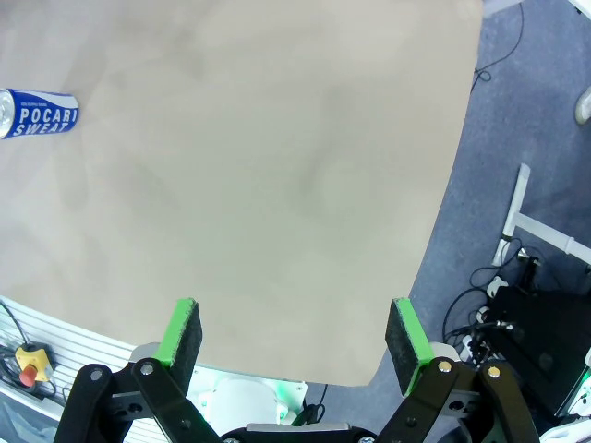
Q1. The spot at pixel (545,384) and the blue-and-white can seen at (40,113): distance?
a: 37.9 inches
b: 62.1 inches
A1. b

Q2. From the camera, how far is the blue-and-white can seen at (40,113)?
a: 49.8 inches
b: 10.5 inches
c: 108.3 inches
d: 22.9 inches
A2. b

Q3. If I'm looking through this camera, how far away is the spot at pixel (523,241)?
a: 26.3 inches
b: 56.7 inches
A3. b

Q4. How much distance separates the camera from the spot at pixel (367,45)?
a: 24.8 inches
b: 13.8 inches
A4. b

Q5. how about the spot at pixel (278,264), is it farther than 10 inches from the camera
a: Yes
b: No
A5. a

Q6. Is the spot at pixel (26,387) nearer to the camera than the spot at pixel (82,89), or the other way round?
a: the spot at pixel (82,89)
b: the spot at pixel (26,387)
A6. a

